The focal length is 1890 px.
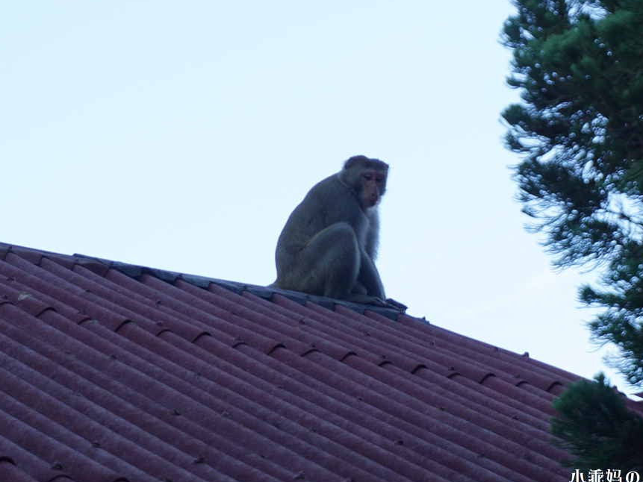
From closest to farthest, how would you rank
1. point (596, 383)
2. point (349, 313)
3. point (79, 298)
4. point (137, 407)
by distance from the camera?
1. point (596, 383)
2. point (137, 407)
3. point (79, 298)
4. point (349, 313)

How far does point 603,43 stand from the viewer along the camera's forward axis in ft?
24.9

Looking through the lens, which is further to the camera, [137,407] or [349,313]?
[349,313]

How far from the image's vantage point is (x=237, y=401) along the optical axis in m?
9.44

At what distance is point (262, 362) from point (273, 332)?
3.89ft

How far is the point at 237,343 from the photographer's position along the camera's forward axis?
11.3 metres

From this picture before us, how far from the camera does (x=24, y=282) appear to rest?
11573mm

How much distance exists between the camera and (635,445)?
275 inches

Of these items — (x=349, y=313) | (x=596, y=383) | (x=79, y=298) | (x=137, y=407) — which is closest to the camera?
(x=596, y=383)

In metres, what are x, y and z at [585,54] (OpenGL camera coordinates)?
(1.05, 0.74, -7.45)

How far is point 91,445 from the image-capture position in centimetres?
764

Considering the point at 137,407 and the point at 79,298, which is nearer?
the point at 137,407

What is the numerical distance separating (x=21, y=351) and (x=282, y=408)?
1.34 metres

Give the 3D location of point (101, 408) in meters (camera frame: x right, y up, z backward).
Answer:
(-0.98, -0.75, -8.42)

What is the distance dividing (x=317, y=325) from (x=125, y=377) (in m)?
3.78

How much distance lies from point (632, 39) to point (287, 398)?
3.28 metres

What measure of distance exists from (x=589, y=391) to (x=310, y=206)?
10.1 metres

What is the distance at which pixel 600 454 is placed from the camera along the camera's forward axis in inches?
273

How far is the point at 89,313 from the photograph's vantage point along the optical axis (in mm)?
10974

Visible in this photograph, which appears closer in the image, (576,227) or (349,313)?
(576,227)

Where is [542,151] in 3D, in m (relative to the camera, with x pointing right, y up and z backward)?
(1.00, 0.40, -8.50)

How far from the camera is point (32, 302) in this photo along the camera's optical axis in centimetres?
1067

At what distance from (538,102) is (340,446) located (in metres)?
1.89
